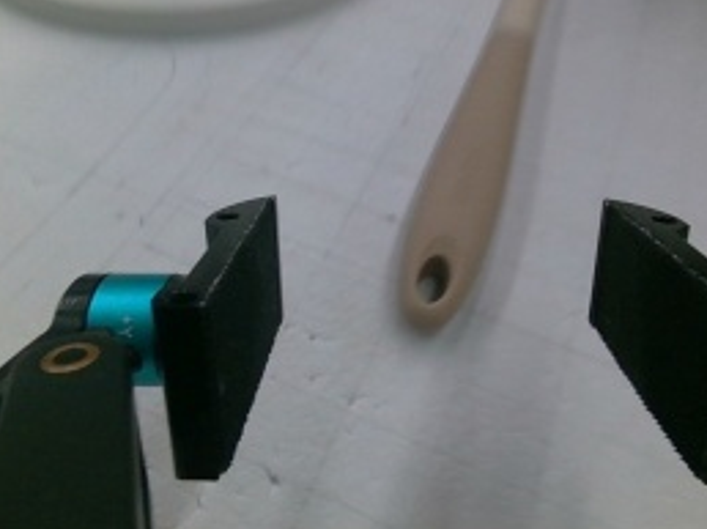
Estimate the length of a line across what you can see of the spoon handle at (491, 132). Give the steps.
Real size: about 2.3 cm
Edge pixels: (450, 119), (515, 141)
Size in pixels = sqrt((515 - 450)^2 + (141 - 119)^2) = 69 px
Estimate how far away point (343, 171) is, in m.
0.20
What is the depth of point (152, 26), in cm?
23.0
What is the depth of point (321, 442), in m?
0.14
